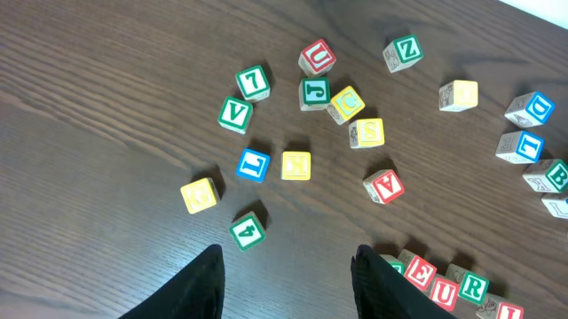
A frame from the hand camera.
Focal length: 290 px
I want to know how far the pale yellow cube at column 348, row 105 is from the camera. 0.321 m
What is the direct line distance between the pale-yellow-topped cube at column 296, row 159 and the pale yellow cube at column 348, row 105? 0.084 m
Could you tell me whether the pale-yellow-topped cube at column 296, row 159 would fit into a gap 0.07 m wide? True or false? true
